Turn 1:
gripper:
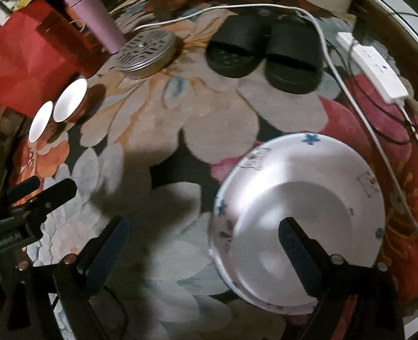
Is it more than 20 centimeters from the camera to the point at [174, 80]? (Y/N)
Y.
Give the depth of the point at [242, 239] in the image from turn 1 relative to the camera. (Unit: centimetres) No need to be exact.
I'd estimate 19 centimeters.
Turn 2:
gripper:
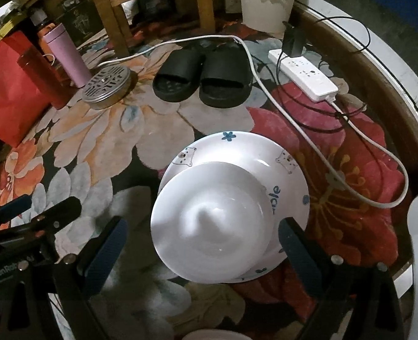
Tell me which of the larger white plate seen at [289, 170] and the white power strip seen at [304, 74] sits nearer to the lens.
Looks like the larger white plate.
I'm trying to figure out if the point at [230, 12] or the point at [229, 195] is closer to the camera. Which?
Looks like the point at [229, 195].
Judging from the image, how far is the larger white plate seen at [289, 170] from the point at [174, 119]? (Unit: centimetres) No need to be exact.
I'd say 23 centimeters.
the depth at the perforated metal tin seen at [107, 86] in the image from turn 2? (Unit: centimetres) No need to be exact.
Close to 36 centimeters.
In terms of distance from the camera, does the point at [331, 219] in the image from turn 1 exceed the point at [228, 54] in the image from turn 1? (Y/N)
N.
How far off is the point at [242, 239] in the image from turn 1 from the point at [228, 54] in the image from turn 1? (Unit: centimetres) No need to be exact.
Close to 30 centimeters.
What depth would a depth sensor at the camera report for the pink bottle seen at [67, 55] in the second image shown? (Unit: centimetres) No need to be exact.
I'd estimate 33 centimeters.
